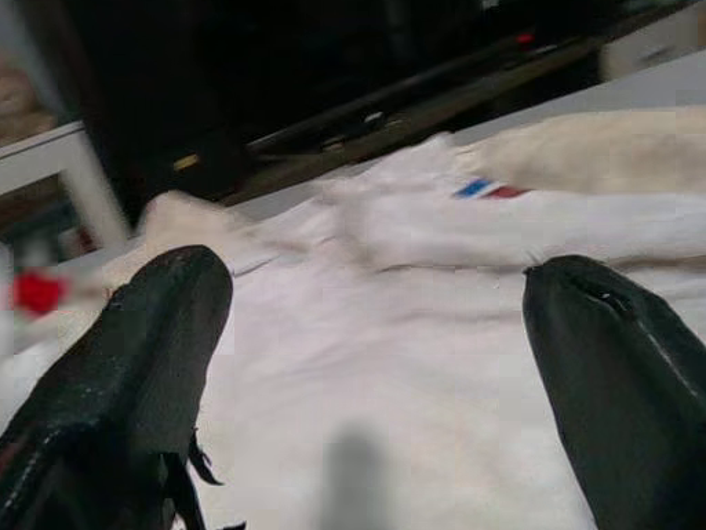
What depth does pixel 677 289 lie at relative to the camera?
0.21 m

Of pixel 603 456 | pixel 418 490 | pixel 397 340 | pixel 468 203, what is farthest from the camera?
pixel 468 203

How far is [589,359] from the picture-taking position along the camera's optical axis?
0.270 feet

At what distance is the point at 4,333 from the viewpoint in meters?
0.21

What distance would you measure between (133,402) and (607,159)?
37.2 cm

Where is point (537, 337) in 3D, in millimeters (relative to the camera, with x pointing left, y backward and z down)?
(-33, -103, 13)

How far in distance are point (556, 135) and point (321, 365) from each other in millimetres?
308

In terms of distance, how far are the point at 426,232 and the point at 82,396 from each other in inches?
10.66

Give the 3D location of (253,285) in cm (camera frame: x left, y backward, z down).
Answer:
(5.8, -32.4, 1.2)

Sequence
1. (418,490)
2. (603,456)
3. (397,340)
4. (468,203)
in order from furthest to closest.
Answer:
1. (468,203)
2. (397,340)
3. (418,490)
4. (603,456)

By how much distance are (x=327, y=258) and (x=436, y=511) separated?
204 mm

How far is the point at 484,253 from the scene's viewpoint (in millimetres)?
277

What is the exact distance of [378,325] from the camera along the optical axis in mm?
246

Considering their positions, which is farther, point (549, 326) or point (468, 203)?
point (468, 203)

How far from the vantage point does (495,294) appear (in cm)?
24.2

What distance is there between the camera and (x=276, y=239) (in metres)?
0.43

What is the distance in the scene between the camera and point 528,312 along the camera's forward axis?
0.11 m

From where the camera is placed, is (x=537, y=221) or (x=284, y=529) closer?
(x=284, y=529)

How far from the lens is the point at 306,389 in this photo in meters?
0.22

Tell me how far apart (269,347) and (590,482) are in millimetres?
184

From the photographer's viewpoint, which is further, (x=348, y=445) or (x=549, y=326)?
(x=348, y=445)

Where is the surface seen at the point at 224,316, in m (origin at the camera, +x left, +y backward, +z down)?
(0.025, -0.106, 0.010)

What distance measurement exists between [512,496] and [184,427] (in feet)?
0.34
